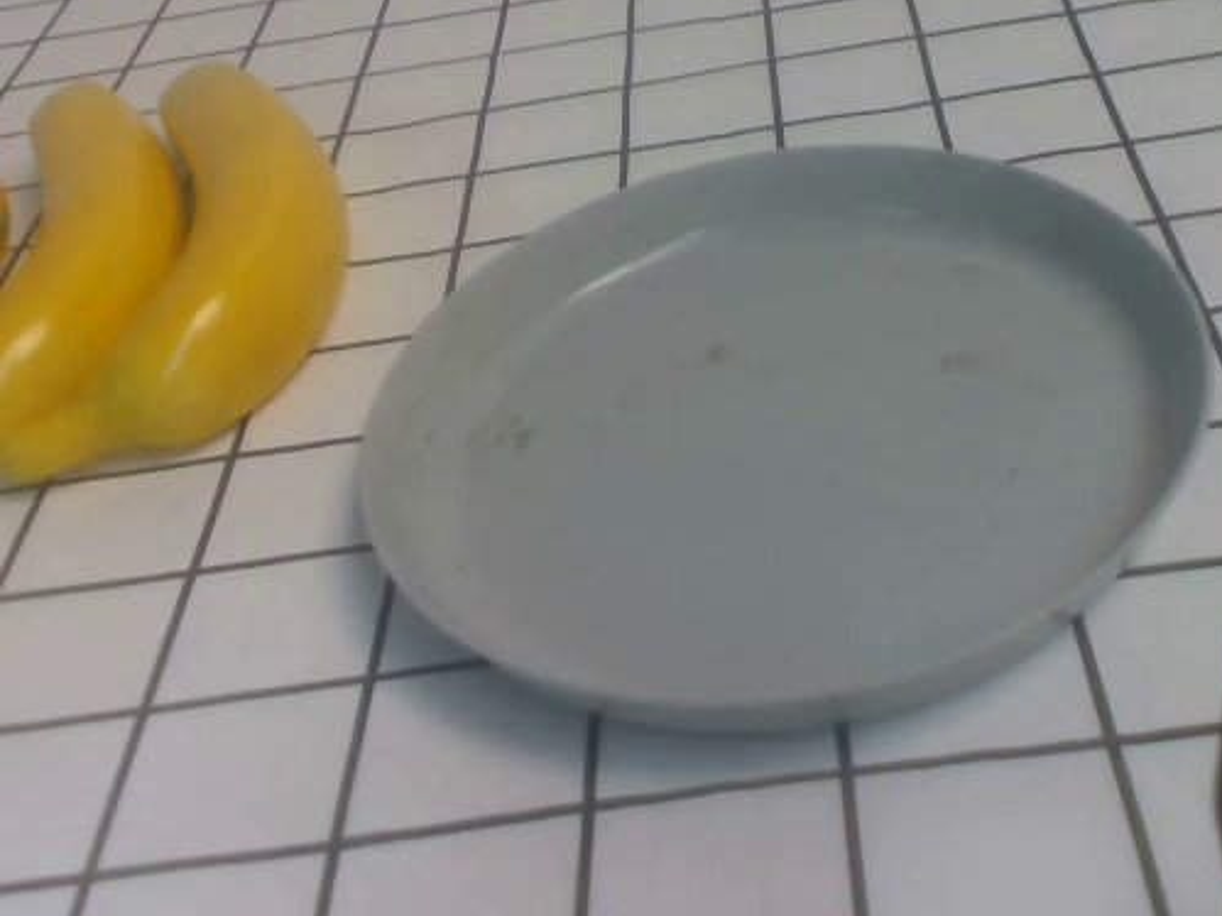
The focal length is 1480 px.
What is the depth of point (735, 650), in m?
0.30
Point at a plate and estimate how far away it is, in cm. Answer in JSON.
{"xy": [792, 434], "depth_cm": 35.3}
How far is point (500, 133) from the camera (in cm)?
49.5
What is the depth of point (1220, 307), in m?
0.36
